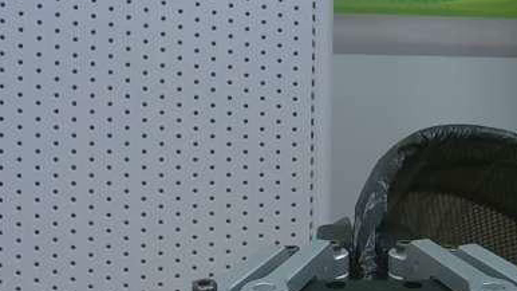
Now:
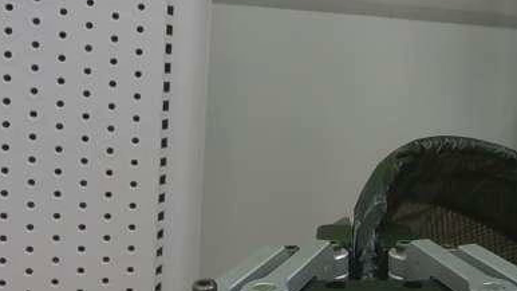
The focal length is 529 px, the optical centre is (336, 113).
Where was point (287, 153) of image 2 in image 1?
[366, 175]
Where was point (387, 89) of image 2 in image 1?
[448, 117]
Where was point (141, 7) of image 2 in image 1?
[294, 70]
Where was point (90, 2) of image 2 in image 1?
[262, 69]
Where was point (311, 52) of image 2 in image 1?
[382, 89]
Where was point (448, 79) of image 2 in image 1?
[500, 106]
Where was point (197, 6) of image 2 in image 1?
[328, 66]
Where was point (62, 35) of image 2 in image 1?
[244, 92]
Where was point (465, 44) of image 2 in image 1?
[513, 75]
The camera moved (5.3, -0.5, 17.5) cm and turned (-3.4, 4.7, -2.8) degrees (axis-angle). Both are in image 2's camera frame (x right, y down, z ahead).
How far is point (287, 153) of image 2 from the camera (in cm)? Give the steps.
Same point in image 1: (366, 175)
Lens distortion: small
Without the rotation = (366, 175) rotated by (3.4, -4.7, 2.8) degrees = (320, 144)
Disparity in x = 320 - 287 = 33 px
Pixels from centre = 320 - 336 = -16 px
Depth = (focal length · move right - pixels from centre · move ahead) / disparity = (529 · 5.3 - (-16) · 17.5) / 33 = (2803.7 - (-280)) / 33 = 3083.7 / 33 = 93.4 cm
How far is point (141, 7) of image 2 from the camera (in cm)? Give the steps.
Same point in image 1: (294, 70)
Lens distortion: small
Without the rotation = (294, 70) rotated by (3.4, -4.7, 2.8) degrees = (252, 35)
Disparity in x = 252 - 141 = 111 px
Pixels from centre = 252 - 336 = -84 px
Depth = (focal length · move right - pixels from centre · move ahead) / disparity = (529 · 5.3 - (-84) · 17.5) / 111 = (2803.7 - (-1470)) / 111 = 4273.7 / 111 = 38.5 cm
